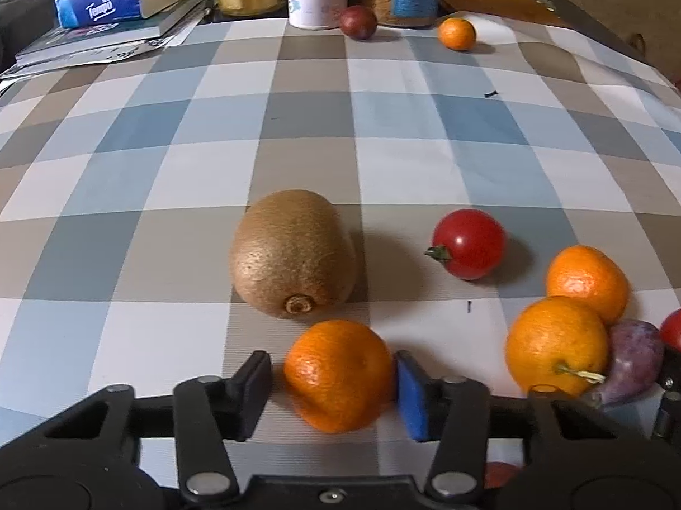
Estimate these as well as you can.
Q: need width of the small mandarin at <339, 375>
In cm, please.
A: 3.9 centimetres
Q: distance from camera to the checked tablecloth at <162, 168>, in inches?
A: 9.8 inches
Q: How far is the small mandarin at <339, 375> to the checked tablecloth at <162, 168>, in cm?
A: 18.8 centimetres
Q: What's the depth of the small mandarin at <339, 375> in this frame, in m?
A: 0.132 metres
